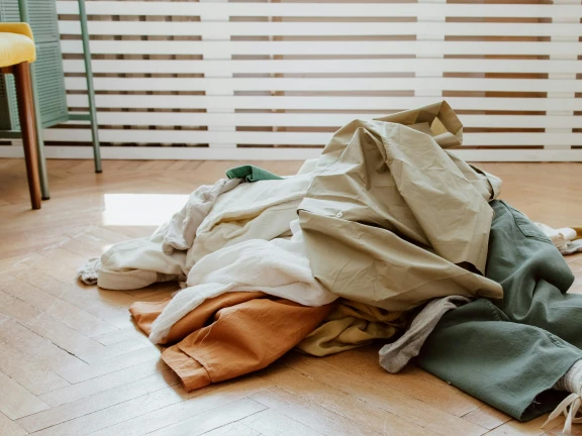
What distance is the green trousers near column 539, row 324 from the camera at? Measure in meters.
2.65
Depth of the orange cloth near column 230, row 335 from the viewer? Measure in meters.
2.60
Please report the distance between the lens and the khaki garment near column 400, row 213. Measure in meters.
2.78
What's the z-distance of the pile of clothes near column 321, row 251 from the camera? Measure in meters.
2.70
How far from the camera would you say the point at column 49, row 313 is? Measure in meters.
2.93
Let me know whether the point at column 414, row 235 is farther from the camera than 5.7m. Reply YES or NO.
NO
